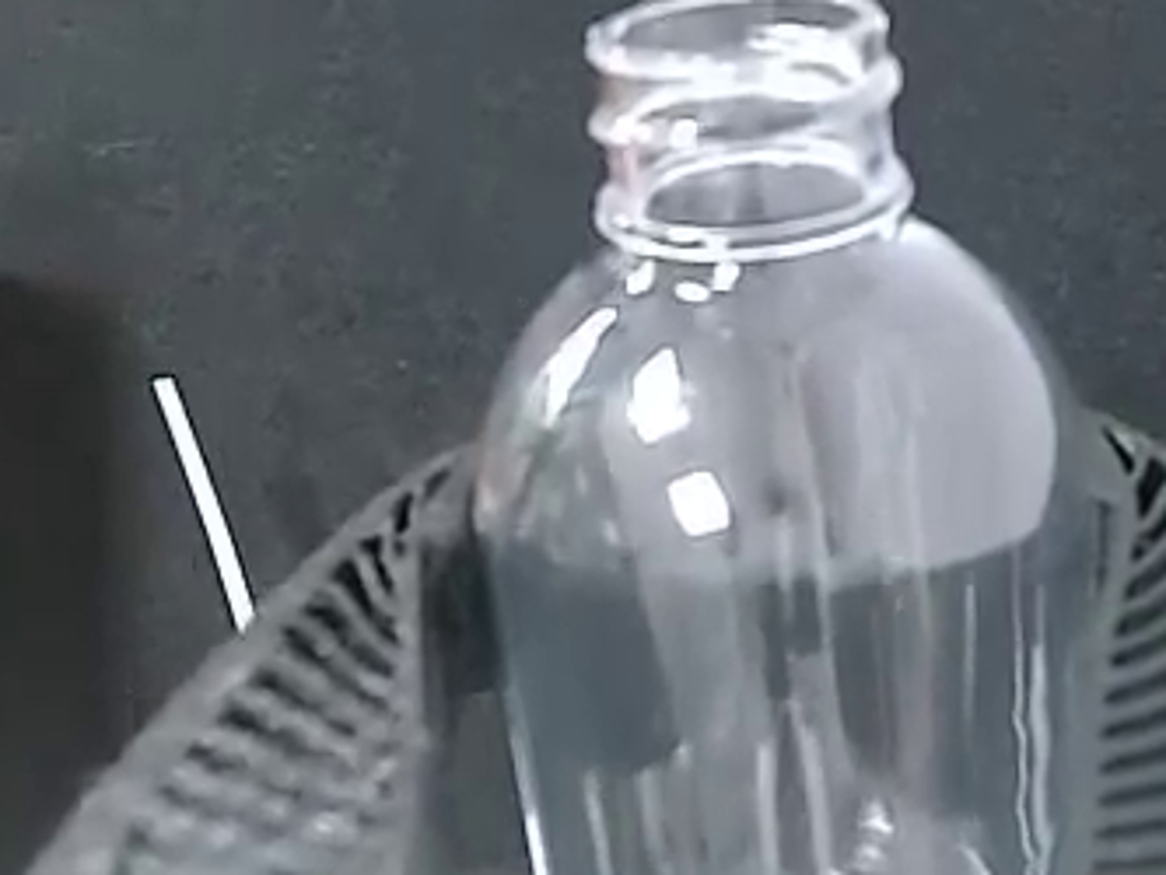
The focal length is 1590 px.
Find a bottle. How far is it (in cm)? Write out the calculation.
Position in the image: (786, 495)
Edges: (481, 537), (1094, 537)
Size in pixels = 1094 - 481 = 613 px
Actual size ≈ 4.3 cm
Depth = focal length · actual size / size in pixels = 1590 · 4.3 / 613 = 11.2 cm
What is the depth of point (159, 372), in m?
0.31
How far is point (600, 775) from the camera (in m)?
0.11
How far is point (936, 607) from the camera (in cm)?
10.4
